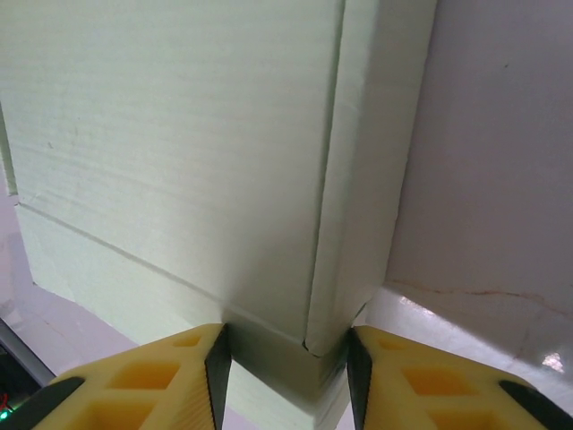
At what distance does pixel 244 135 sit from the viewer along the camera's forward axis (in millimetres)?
78

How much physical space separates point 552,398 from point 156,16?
13.7cm

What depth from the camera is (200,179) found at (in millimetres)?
88

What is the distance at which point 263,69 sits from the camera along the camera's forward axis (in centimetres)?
7.1

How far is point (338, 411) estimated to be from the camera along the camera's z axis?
106 millimetres

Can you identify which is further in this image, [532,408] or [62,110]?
[62,110]

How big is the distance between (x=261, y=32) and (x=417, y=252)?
7.0 centimetres

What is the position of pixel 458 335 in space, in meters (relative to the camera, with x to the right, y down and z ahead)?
(0.049, 0.034, 0.099)

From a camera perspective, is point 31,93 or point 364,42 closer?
point 364,42

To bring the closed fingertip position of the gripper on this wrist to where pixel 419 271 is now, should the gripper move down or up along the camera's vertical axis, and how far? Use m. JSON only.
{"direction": "up", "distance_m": 0.017}

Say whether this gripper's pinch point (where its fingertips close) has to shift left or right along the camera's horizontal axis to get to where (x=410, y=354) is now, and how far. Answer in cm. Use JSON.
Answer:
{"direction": "right", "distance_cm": 2.5}

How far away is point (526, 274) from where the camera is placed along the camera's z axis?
0.09m

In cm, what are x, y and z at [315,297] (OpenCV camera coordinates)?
(0.7, 1.8, 7.9)

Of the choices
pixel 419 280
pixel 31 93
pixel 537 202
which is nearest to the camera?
pixel 537 202

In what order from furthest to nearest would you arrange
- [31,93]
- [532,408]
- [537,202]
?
1. [31,93]
2. [537,202]
3. [532,408]

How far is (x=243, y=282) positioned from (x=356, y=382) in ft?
0.12

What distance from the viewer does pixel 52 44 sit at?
0.365 ft

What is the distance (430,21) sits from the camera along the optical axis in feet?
0.26

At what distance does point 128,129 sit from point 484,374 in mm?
104

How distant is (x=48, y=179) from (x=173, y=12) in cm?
9.1

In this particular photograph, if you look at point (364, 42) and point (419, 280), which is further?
point (419, 280)

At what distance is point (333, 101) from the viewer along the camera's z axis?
66 mm

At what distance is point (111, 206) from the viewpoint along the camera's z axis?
0.376 feet

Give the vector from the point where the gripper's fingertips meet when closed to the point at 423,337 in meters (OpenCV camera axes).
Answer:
(0.040, 0.003, 0.011)

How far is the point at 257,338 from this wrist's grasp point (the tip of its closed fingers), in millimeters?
9

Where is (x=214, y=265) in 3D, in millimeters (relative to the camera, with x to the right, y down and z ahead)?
(-19, 13, 93)

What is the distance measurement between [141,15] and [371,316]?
0.349ft
